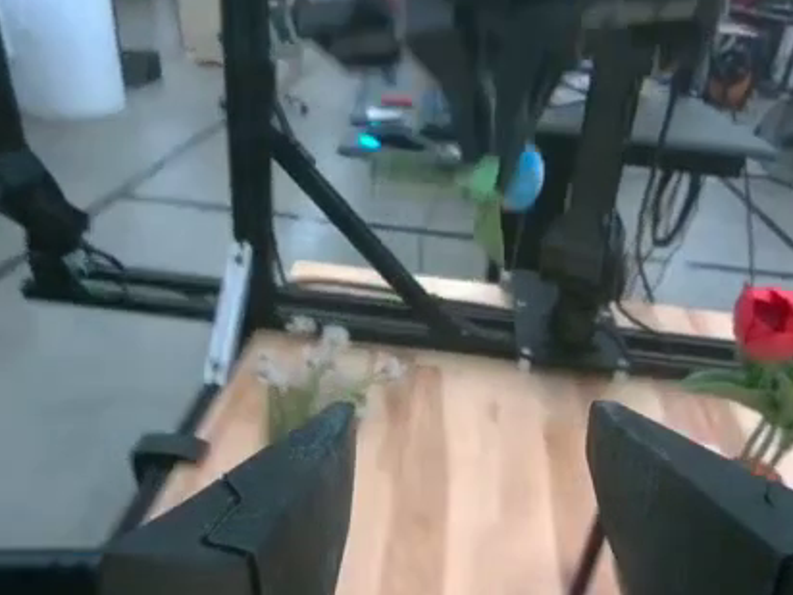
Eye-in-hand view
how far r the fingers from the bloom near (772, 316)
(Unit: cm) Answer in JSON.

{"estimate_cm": 21.6}

